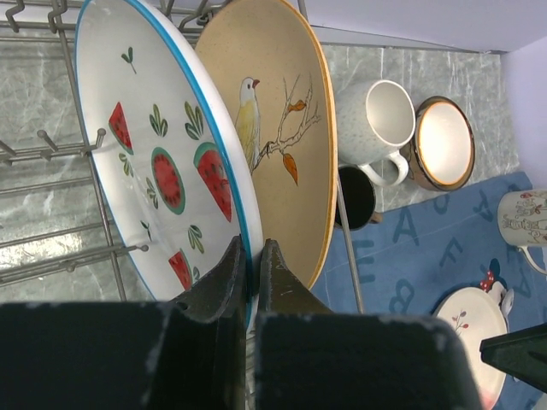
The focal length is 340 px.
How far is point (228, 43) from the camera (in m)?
0.22
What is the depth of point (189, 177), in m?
0.19
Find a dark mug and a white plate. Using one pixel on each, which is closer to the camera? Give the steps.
Dark mug: pixel (357, 190), depth ≈ 36.1 cm
White plate: pixel (145, 84), depth ≈ 18.8 cm
Compare the depths: 18.8 < 36.1
Closer to the camera: white plate
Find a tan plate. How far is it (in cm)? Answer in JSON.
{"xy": [259, 50], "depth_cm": 20.4}
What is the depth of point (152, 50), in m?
0.17
